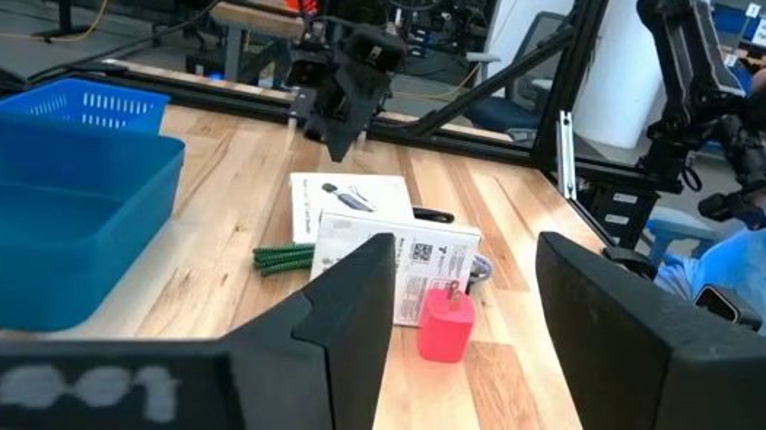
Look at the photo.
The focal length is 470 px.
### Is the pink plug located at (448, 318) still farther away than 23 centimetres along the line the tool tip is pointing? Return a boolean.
False

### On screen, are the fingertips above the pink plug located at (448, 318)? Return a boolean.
True.

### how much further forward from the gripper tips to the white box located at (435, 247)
19.7 centimetres.

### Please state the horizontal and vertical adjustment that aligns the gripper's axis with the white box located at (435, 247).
Left: 0.5 centimetres, down: 10.7 centimetres.

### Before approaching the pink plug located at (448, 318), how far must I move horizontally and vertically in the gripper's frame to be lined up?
Right: 0.4 centimetres, down: 14.7 centimetres.

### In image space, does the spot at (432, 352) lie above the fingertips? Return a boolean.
False.

